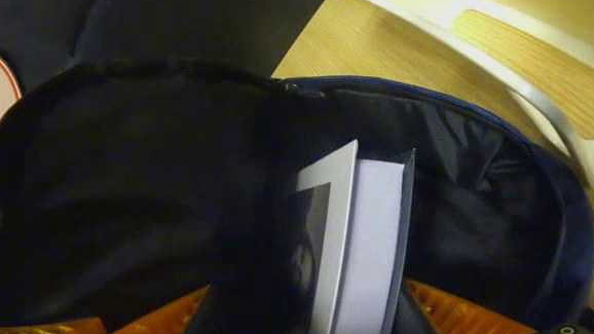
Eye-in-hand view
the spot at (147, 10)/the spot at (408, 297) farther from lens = the spot at (147, 10)
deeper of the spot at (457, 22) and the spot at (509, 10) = the spot at (457, 22)
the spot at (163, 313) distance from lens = 0.114 meters
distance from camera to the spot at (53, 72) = 0.348 meters
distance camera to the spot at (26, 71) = 0.323 meters
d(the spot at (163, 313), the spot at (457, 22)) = 0.327 meters
